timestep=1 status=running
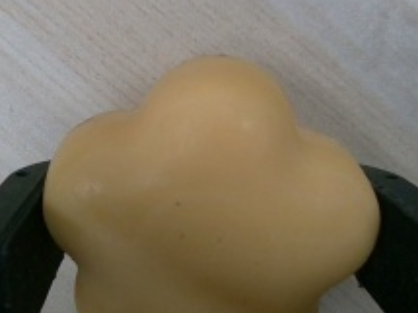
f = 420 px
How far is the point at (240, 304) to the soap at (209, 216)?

Looks like 0.016 meters.

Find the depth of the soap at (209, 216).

Somewhere near 0.067 meters.

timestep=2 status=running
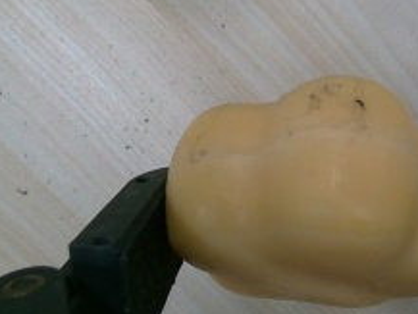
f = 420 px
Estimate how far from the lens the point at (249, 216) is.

0.073 meters or so.

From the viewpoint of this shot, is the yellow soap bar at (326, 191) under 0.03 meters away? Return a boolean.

false

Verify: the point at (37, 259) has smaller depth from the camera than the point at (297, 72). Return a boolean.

false

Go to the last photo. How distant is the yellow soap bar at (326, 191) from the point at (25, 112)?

I get 0.133 meters.

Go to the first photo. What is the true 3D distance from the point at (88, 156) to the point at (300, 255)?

About 0.038 meters, straight-line.

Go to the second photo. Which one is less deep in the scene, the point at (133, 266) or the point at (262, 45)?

The point at (133, 266) is in front.

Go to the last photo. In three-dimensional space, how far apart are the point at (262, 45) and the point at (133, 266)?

I'd say 0.094 meters.

